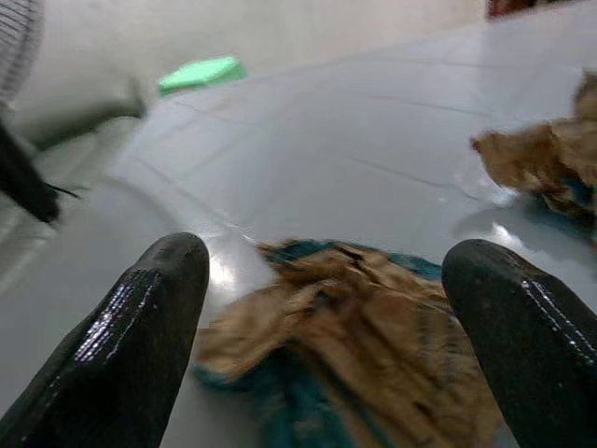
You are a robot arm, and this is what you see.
The estimated distance from the point at x=155, y=279 to the crumpled brown-and-teal wrapper located at x=355, y=345 is 9.1 centimetres.
Between the point at x=155, y=279 and the crumpled brown-and-teal wrapper located at x=355, y=345, the one that comes first in depth is the point at x=155, y=279.
For the point at x=538, y=93 versus the point at x=145, y=334, the deeper object is the point at x=538, y=93.
The camera sees the point at x=132, y=286 at a depth of 7.2 centimetres.
The camera's distance to the point at x=249, y=119 comes out to 45.6 centimetres.
